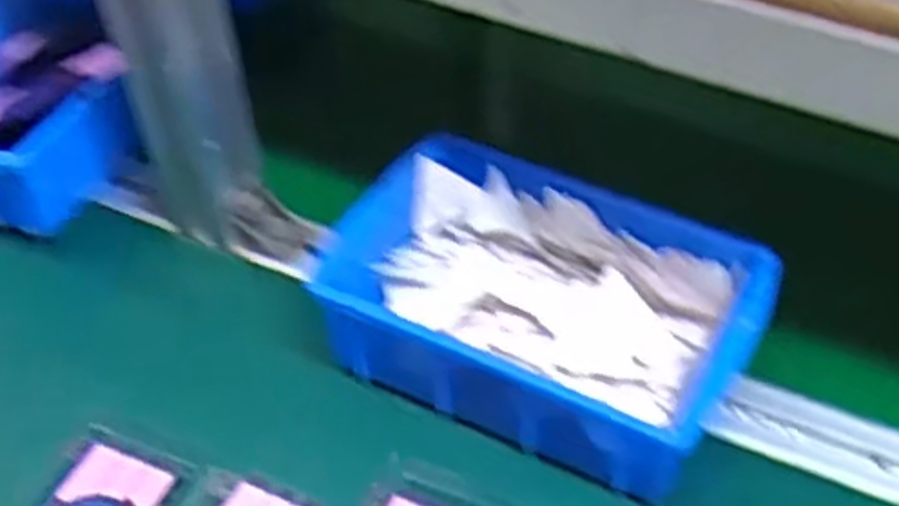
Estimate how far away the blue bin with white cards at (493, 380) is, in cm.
54.0
